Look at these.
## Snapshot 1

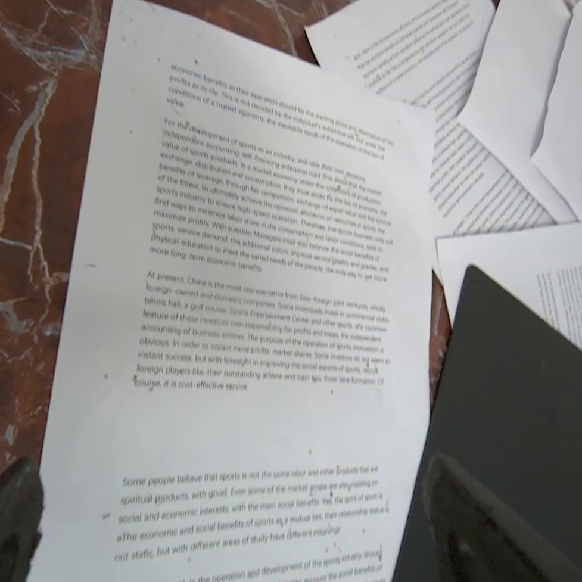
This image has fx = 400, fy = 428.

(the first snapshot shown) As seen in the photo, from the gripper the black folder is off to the right.
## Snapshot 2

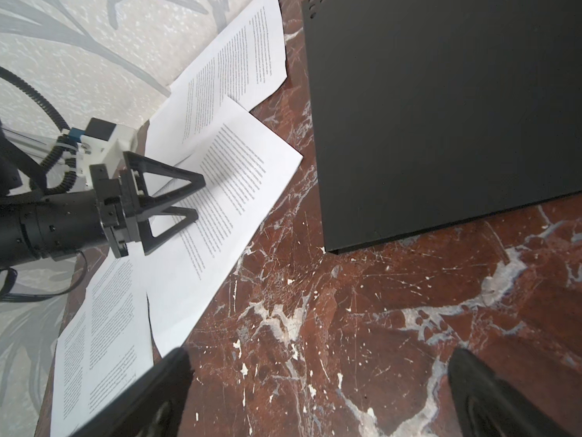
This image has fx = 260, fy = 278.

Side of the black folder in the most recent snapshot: right.
